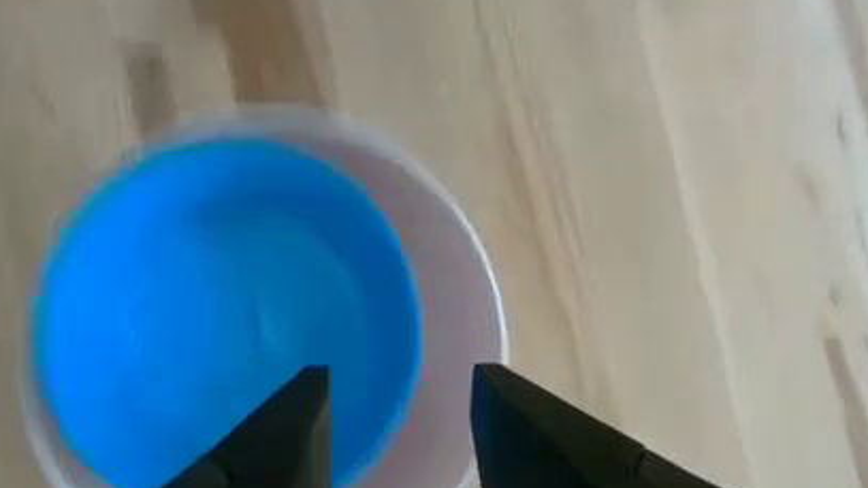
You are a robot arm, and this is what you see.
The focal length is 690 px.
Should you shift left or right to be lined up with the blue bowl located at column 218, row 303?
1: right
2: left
2
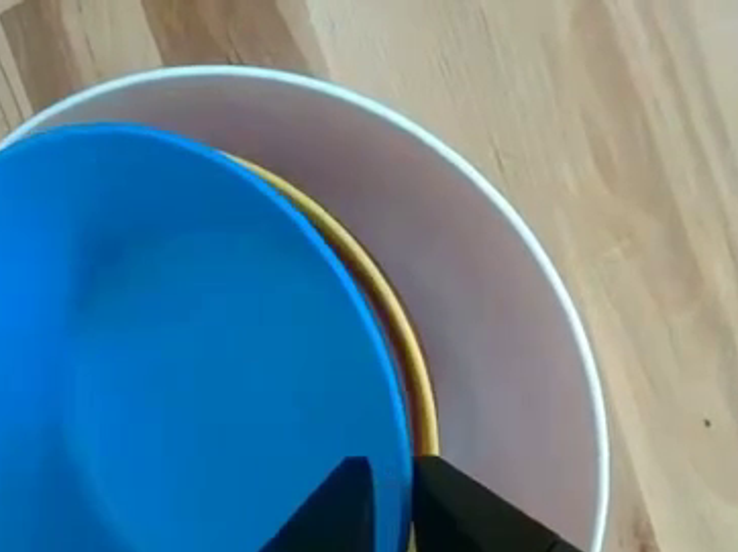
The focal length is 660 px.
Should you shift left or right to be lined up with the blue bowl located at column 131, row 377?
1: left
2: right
1
